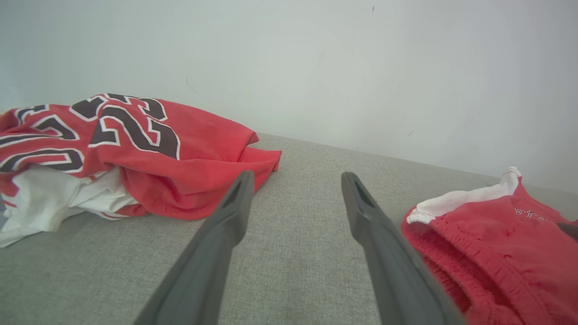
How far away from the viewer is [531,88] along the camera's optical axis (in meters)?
0.476

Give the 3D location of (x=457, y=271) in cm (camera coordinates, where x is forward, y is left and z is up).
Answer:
(16.2, -12.8, -7.6)

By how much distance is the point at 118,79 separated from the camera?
562mm

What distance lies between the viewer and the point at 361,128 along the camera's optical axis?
22.15 inches

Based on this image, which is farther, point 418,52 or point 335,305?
point 418,52

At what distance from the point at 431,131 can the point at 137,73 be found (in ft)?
2.527

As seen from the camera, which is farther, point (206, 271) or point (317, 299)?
point (317, 299)

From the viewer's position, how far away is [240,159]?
27.8 centimetres

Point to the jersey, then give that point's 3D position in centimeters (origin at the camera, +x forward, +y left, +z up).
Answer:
[136,149], at (16.9, 12.1, 1.8)

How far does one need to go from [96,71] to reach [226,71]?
36.0cm

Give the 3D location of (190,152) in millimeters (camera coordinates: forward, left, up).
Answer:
(213, 97, 19)

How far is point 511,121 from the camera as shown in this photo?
51.6cm

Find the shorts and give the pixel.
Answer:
[496,235]

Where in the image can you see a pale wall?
(316, 67)

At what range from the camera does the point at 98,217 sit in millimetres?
205

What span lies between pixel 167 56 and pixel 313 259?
584 millimetres

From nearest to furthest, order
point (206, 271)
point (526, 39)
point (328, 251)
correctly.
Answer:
point (206, 271)
point (328, 251)
point (526, 39)

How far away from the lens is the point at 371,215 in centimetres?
8.1

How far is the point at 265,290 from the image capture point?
6.64 inches

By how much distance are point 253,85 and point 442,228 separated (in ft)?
1.615
